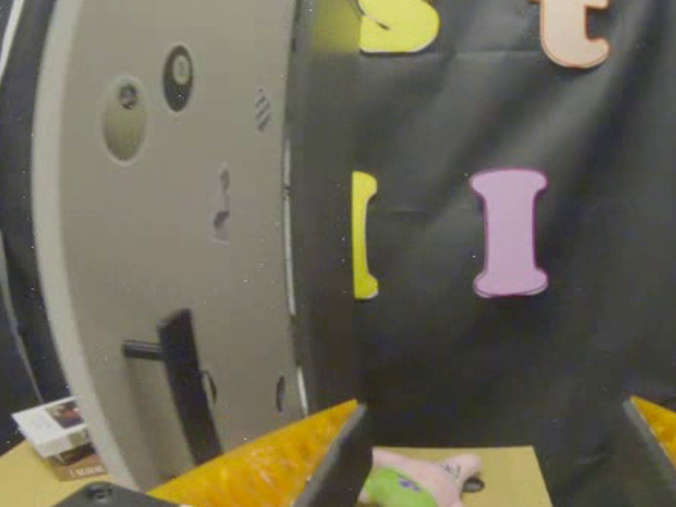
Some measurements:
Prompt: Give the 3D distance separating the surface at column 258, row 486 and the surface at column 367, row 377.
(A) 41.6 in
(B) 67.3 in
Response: (A)

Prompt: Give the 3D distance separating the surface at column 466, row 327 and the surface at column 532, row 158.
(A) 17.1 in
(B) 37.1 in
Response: (A)

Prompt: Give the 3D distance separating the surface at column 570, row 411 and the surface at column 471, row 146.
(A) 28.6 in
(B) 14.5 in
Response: (A)

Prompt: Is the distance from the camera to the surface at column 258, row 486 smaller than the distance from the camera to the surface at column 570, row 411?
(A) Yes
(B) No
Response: (A)

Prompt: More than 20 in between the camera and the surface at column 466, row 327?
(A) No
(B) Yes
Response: (B)

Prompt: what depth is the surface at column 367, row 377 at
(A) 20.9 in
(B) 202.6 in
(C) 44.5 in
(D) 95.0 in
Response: (C)

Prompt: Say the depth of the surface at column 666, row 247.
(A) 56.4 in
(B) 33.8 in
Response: (B)

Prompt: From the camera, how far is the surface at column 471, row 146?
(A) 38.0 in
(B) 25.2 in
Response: (A)

